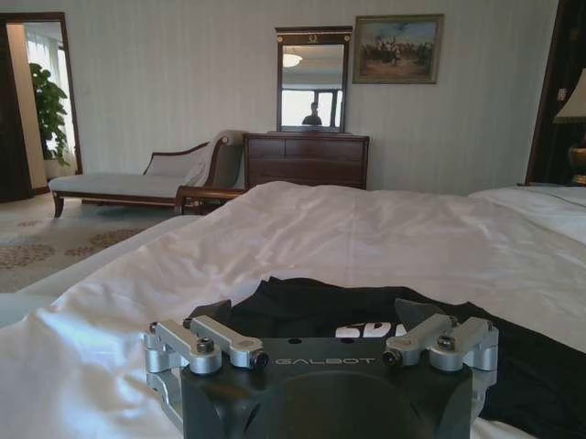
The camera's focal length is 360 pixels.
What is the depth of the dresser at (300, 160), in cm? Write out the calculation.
Physical span ≈ 110.7 cm
Opposite edges: (245, 160), (366, 160)
Span in the image = 366 - 245 = 121 px
Distance = focal length · physical span / span in the image = 360 · 110.7 / 121 = 329.4 cm
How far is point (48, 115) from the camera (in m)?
4.725
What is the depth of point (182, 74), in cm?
373.0
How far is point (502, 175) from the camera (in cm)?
346.1
